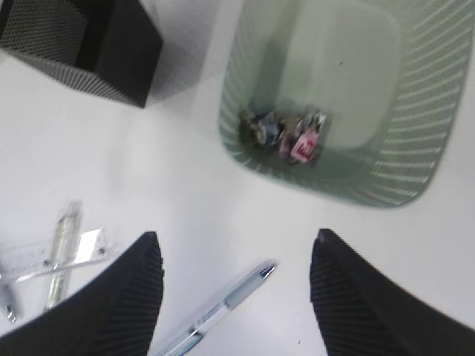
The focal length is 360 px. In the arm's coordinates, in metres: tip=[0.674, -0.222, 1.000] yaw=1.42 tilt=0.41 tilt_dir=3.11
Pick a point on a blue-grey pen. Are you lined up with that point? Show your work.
Blue-grey pen: at (223, 304)
Spot straight below the gripper: (242, 186)
Error right in the picture ≈ -0.017 m
Error up in the picture ≈ -0.100 m
Picture right, in the arm's axes = (cos(yaw), sin(yaw)) = (cos(1.42), sin(1.42)) = (0.150, 0.989)
Picture up, in the arm's axes = (-sin(yaw), cos(yaw)) = (-0.989, 0.150)
Move = error right × picture right + error up × picture up = -0.017 × (0.150, 0.989) + (-0.100) × (-0.989, 0.150) = (0.096, -0.032) m
Target = tip + move = (0.674, -0.222) + (0.096, -0.032) = (0.770, -0.254) m
Distance to move = √(0.096² + (-0.032)²) = 0.101 m
Lined up (within 0.02 m)? 0.101 ≥ 0.02, so no
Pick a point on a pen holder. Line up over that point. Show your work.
Pen holder: at (82, 45)
Spot straight below the gripper: (242, 186)
Error right in the picture ≈ -0.147 m
Error up in the picture ≈ 0.130 m
Picture right, in the arm's axes = (cos(yaw), sin(yaw)) = (cos(1.42), sin(1.42)) = (0.150, 0.989)
Picture up, in the arm's axes = (-sin(yaw), cos(yaw)) = (-0.989, 0.150)
Move = error right × picture right + error up × picture up = -0.147 × (0.150, 0.989) + 0.130 × (-0.989, 0.150) = (-0.151, -0.126) m
Target = tip + move = (0.674, -0.222) + (-0.151, -0.126) = (0.523, -0.348) m
Distance to move = √((-0.151)² + (-0.126)²) = 0.197 m
Already lined up (within 0.02 m)? 0.197 ≥ 0.02, so no
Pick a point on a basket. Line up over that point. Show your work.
Basket: at (333, 96)
Spot straight below the gripper: (242, 186)
Error right in the picture ≈ 0.083 m
Error up in the picture ≈ 0.081 m
Picture right, in the arm's axes = (cos(yaw), sin(yaw)) = (cos(1.42), sin(1.42)) = (0.150, 0.989)
Picture up, in the arm's axes = (-sin(yaw), cos(yaw)) = (-0.989, 0.150)
Move = error right × picture right + error up × picture up = 0.083 × (0.150, 0.989) + 0.081 × (-0.989, 0.150) = (-0.068, 0.094) m
Target = tip + move = (0.674, -0.222) + (-0.068, 0.094) = (0.606, -0.128) m
Distance to move = √((-0.068)² + 0.094²) = 0.116 m
Already lined up (within 0.02 m)? 0.116 ≥ 0.02, so no
